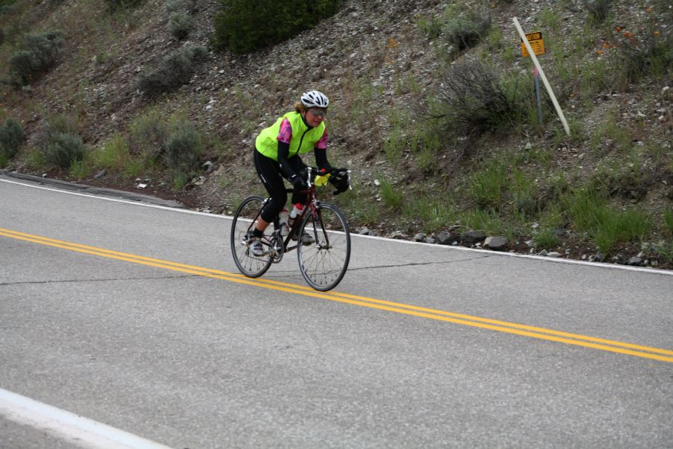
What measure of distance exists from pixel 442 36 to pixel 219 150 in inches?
217

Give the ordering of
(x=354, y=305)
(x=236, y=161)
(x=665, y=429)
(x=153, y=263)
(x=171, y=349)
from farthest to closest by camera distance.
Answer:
1. (x=236, y=161)
2. (x=153, y=263)
3. (x=354, y=305)
4. (x=171, y=349)
5. (x=665, y=429)

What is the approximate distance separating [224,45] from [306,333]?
1546cm

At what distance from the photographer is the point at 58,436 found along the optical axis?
4395mm

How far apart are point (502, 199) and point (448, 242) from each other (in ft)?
4.16

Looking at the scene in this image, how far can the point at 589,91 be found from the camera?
1260cm

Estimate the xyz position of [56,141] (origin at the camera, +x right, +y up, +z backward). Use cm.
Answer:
(-698, 205, -1866)

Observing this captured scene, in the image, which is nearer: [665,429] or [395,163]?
[665,429]

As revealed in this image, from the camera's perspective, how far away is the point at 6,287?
7949mm

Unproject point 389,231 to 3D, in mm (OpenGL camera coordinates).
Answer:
(835, -118, -11852)

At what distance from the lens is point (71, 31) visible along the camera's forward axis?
84.8 feet

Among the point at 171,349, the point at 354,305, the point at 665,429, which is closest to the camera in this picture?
the point at 665,429

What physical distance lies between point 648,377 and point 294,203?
4103 millimetres

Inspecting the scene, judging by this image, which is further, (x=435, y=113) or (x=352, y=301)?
(x=435, y=113)

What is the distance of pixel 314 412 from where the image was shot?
15.6 ft

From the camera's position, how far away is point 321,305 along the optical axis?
7.39 m

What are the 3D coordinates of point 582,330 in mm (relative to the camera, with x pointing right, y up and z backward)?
(2118, -915, -6453)

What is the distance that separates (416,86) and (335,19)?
5270 millimetres

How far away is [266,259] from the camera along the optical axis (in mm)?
8562

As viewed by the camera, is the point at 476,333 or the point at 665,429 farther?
the point at 476,333

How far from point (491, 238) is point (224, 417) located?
21.9 feet

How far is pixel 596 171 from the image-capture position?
11.1 metres

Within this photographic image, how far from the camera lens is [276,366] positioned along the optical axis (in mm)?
5621
